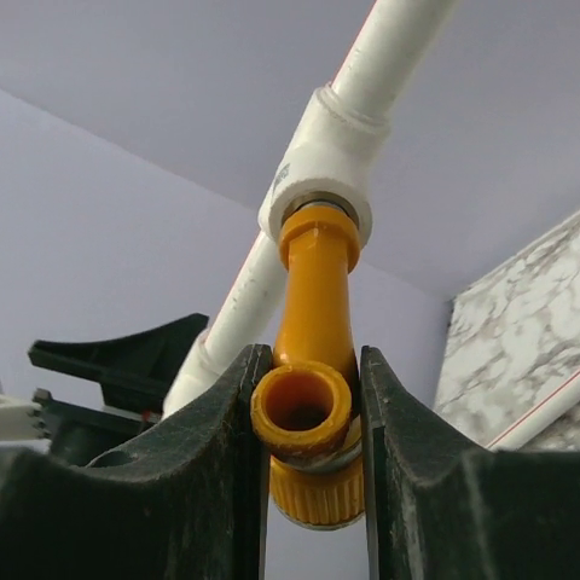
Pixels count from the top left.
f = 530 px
> distance from camera to the faucet at x=317, y=296, in centimeters?
14.3 cm
> distance from camera to the tee at x=325, y=146, in centimeters?
18.6 cm
> Would the tool's pointing direction hit within 3.1 cm of the tee at x=325, y=146? (yes/no)
Yes
